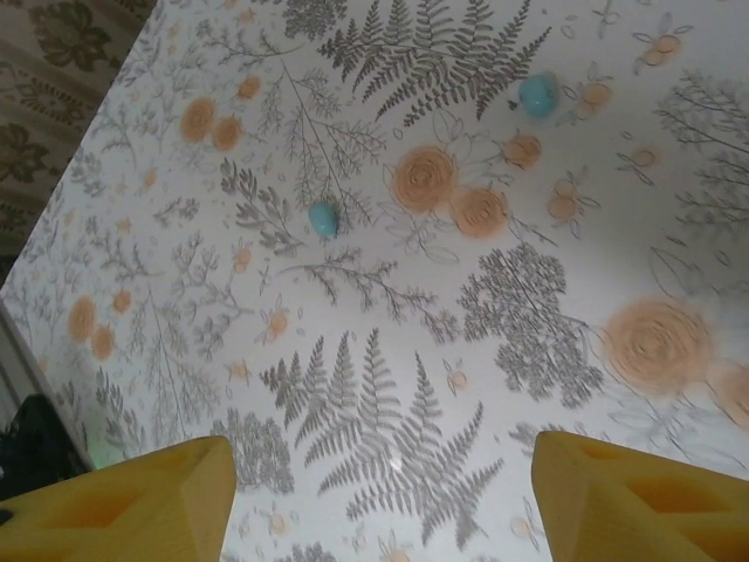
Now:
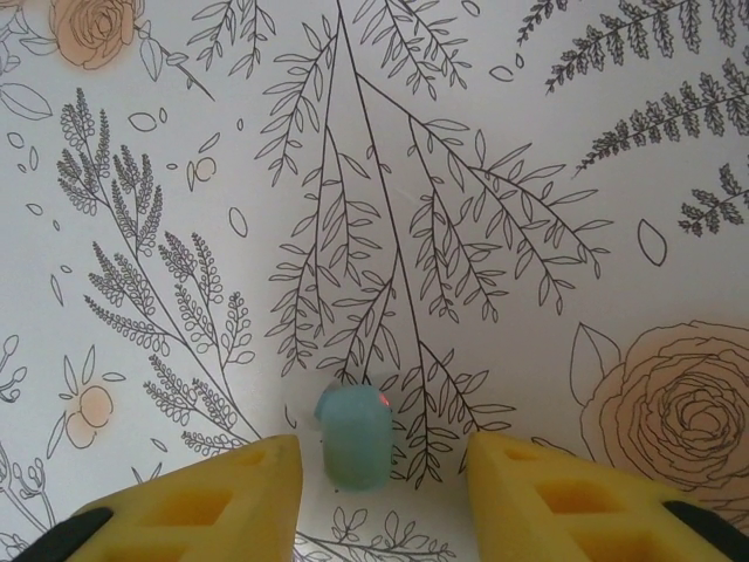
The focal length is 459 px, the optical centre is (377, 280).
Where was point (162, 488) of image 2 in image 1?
on the gripper
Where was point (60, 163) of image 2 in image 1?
[221, 183]
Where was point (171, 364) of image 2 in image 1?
[267, 231]
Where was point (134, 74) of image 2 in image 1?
[241, 145]
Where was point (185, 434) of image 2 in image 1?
[275, 251]
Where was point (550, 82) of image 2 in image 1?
[363, 100]
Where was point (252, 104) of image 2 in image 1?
[280, 140]
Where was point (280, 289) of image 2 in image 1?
[297, 192]
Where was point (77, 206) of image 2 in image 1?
[229, 194]
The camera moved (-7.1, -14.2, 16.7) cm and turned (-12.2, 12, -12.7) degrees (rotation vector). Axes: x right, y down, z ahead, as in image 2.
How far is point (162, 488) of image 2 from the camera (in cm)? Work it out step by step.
Same point in image 1: it moves with the camera, so can't triangulate
Depth ≈ 7.0 cm
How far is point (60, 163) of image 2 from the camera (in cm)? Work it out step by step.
Same point in image 1: (221, 183)
Lens distortion: small
With the camera's turn undone = (221, 183) rotated by (12.2, -12, 12.7) degrees = (128, 7)
Disparity in y = 7 - 163 = -156 px
Pixels from centre = 7 - 280 = -273 px
Depth = (focal length × move down - pixels from centre × move ahead) / disparity = (459 × (-14.2) - (-273) × 16.7) / (-156) = (-6517.8 - (-4559.1)) / (-156) = -1958.7 / (-156) = 12.6 cm
